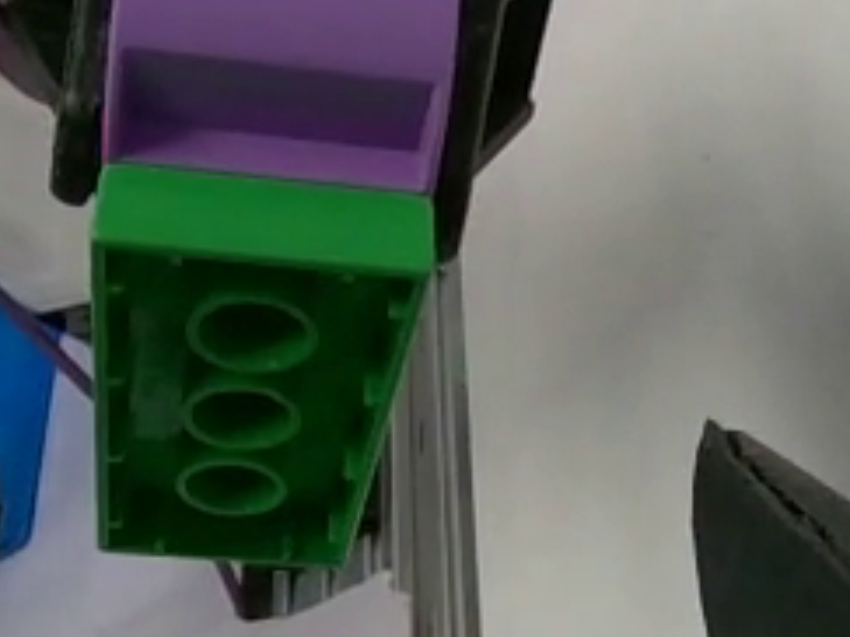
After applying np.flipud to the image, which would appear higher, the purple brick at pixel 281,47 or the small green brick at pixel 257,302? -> the small green brick
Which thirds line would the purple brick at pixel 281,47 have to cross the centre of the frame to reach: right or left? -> right
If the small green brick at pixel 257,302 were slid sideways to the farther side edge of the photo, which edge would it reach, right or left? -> right
